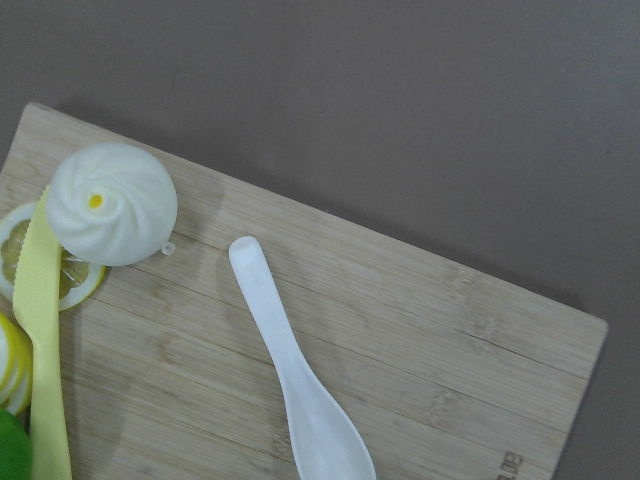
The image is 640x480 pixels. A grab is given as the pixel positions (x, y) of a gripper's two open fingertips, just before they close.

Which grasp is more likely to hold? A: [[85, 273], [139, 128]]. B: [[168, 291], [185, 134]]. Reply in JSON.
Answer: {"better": "A", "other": "slips"}

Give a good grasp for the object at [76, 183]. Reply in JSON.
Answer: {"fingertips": [[113, 283], [134, 126]]}

